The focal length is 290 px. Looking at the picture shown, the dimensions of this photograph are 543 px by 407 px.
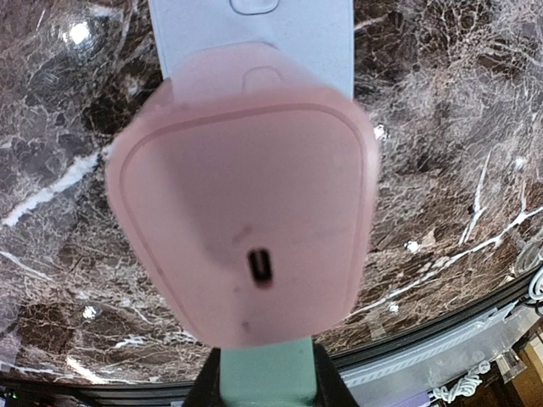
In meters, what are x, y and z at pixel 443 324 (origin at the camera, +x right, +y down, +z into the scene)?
(0.189, 0.127, 0.250)

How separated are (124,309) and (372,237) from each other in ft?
0.459

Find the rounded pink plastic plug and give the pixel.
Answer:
(246, 203)

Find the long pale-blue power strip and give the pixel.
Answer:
(298, 34)

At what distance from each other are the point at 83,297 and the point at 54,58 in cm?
12.2

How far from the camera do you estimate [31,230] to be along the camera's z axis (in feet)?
0.338

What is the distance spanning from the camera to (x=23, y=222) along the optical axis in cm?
10.0

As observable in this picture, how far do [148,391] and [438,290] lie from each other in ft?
0.899

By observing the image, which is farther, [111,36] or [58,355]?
[58,355]

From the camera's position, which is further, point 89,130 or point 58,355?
point 58,355

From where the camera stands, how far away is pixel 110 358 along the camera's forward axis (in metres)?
0.179

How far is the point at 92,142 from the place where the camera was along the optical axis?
88 mm

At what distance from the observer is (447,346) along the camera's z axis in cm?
29.9

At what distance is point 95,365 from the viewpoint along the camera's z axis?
7.34 inches

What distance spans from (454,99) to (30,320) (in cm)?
27.1

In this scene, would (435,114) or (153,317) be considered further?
(153,317)

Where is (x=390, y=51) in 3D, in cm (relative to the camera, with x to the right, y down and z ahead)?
(4.4, -5.3, 8.6)

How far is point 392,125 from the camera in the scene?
0.104 m

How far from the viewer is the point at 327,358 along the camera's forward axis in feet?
0.261
